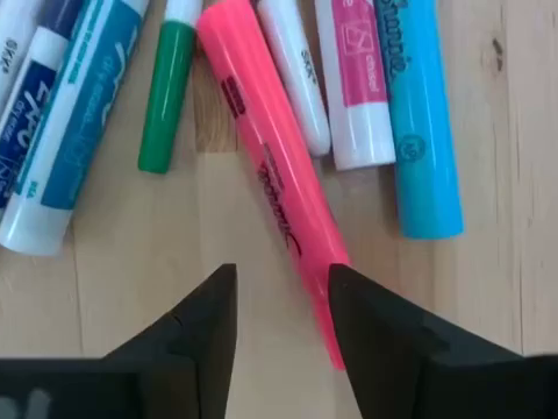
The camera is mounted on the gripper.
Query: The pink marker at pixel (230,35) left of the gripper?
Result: Yes.
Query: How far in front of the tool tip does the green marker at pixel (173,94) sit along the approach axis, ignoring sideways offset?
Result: 2.6 cm ahead.
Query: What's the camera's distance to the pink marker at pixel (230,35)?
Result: Somewhere near 11.0 cm.
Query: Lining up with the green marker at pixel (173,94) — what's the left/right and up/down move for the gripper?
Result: Just 3.3 cm left and 4.8 cm up.
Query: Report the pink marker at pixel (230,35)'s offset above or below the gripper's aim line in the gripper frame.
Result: Moving 6.5 cm up aligns it.
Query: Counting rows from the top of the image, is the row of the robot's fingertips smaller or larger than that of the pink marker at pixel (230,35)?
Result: The row number is larger for the robot's fingertips.
